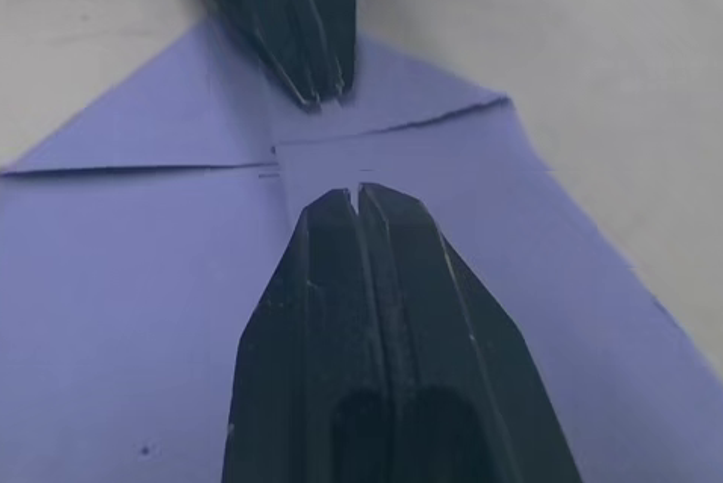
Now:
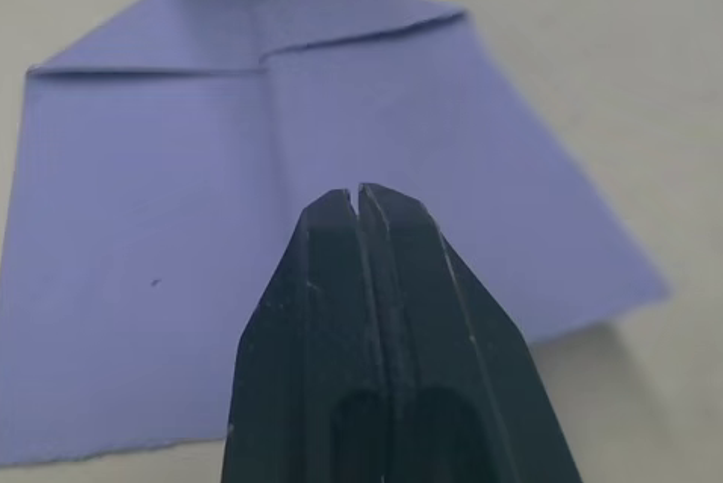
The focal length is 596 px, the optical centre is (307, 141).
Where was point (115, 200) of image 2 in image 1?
[109, 343]
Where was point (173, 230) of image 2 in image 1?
[180, 383]
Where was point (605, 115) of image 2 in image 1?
[679, 207]
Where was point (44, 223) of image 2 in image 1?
[23, 376]
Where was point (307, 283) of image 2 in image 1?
on the gripper
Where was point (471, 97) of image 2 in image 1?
[526, 194]
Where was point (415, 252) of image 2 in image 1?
on the gripper
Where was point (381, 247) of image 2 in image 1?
on the gripper
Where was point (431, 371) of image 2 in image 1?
on the gripper
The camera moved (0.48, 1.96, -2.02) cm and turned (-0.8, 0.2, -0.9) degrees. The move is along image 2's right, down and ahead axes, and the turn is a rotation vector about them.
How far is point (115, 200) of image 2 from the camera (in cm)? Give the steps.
Same point in image 1: (109, 343)
Lens distortion: small
Without the rotation = (109, 343) rotated by (0.8, -0.2, 0.9) degrees = (105, 331)
Parallax in y = 331 - 200 = 131 px
Pixels from centre = 331 - 141 = 190 px
Depth = (focal length * move down - pixels from centre * move ahead) / parallax = (596 * 1.96 - 190 * (-2.02)) / 131 = (1168.16 - (-383.8)) / 131 = 1551.96 / 131 = 11.8 cm
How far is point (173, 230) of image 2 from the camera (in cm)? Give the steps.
Same point in image 1: (180, 383)
Lens distortion: small
Without the rotation = (180, 383) rotated by (0.8, -0.2, 0.9) degrees = (175, 372)
Parallax in y = 372 - 230 = 142 px
Pixels from centre = 372 - 141 = 231 px
Depth = (focal length * move down - pixels from centre * move ahead) / parallax = (596 * 1.96 - 231 * (-2.02)) / 142 = (1168.16 - (-466.62)) / 142 = 1634.78 / 142 = 11.5 cm
